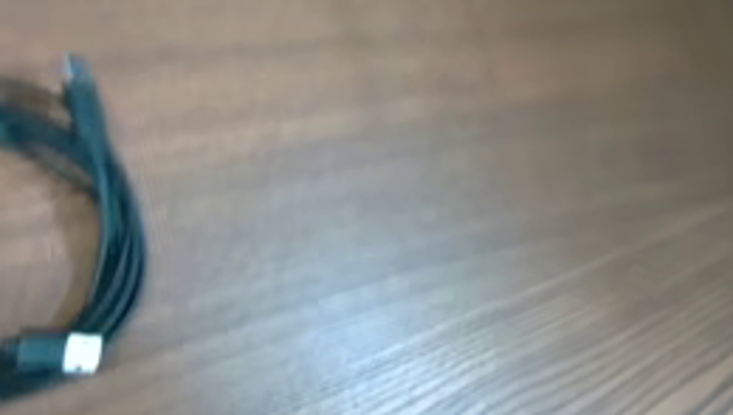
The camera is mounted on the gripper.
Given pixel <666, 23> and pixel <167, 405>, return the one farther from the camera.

Pixel <666, 23>

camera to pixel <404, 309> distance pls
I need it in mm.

494mm

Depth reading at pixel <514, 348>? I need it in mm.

532mm

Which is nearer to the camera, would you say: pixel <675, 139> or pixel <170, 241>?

Pixel <170, 241>

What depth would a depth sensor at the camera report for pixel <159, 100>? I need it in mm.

450mm

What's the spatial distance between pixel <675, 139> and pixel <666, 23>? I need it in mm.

111mm

